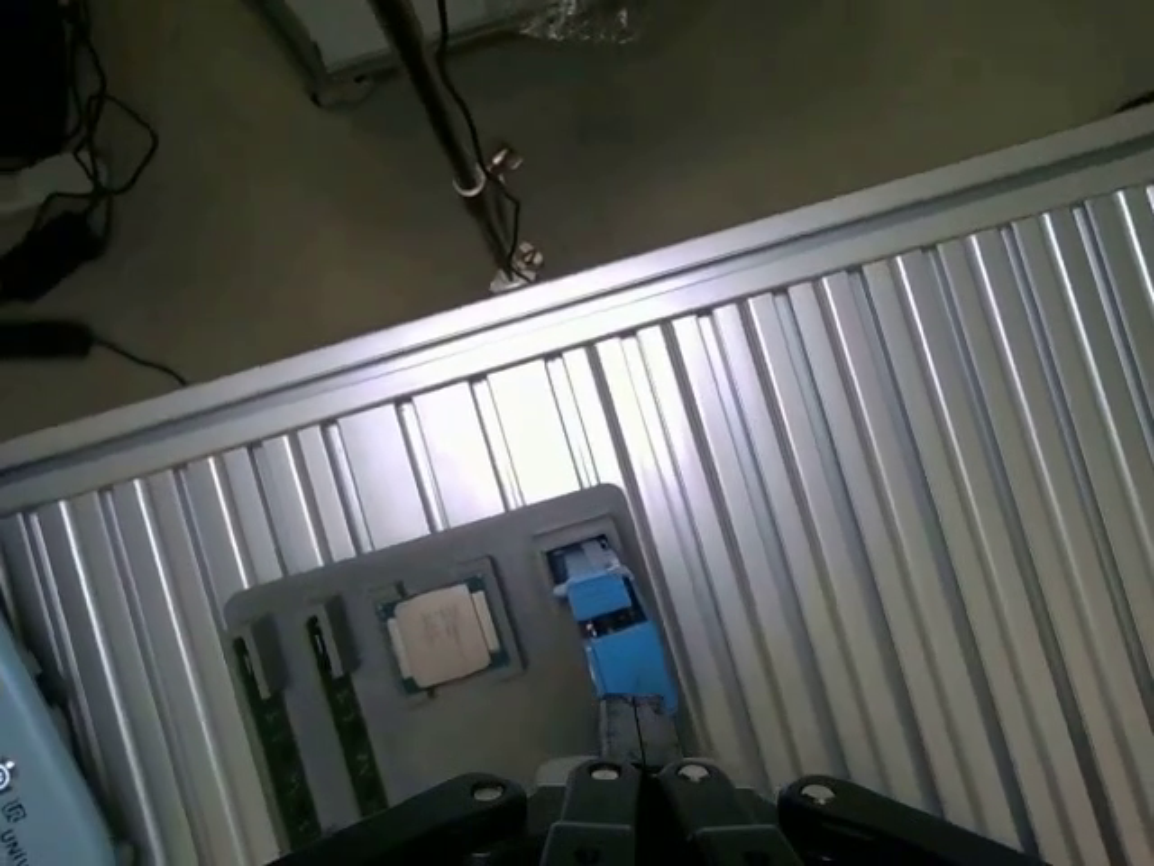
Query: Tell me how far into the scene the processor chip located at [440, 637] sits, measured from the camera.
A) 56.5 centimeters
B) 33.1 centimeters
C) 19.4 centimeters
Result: B)
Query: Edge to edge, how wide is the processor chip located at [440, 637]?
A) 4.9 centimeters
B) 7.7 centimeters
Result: A)
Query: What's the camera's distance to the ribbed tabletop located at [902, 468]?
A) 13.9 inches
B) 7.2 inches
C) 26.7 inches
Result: A)
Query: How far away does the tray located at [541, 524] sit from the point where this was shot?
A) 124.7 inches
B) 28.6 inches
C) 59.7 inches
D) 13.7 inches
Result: D)
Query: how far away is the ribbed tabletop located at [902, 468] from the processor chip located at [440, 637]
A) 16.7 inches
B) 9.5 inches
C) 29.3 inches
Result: B)
